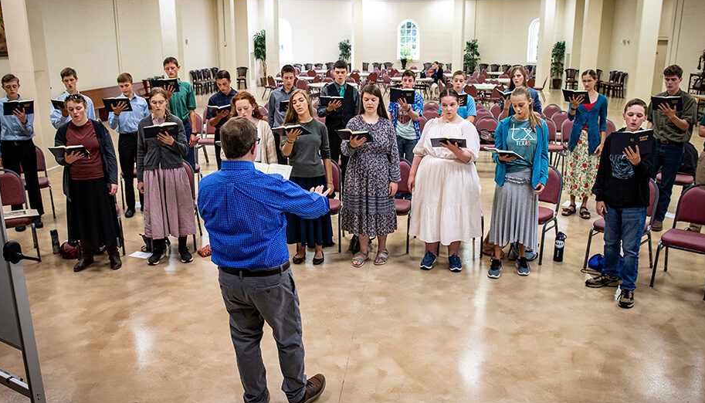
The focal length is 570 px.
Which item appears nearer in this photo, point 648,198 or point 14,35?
point 648,198

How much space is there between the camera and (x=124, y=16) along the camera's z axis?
1654 centimetres

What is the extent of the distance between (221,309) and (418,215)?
1.94 m

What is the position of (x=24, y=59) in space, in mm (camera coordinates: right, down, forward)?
(-5139, -2219, 8897)

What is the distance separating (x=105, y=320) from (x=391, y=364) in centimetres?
227

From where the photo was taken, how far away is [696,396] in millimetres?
3458

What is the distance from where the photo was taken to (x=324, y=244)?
568 centimetres

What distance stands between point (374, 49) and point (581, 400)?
2521 cm

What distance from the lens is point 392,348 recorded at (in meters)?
4.02

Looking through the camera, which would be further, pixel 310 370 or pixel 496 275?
pixel 496 275

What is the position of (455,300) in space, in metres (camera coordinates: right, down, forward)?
(0.85, 0.82, 4.74)

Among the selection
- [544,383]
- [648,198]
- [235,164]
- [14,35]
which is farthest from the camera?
[14,35]

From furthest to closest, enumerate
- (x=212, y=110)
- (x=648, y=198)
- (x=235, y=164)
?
(x=212, y=110), (x=648, y=198), (x=235, y=164)

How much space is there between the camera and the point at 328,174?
522 cm

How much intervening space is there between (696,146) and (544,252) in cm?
714

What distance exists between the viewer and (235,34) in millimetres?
21242

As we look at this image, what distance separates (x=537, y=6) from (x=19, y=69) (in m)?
21.4

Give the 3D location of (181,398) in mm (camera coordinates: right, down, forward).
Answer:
(-1039, 1195, 3475)

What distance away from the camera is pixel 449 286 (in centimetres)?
501

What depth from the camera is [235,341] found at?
10.1 feet

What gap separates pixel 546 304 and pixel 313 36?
23.8 m

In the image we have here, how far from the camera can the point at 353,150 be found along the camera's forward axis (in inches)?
200
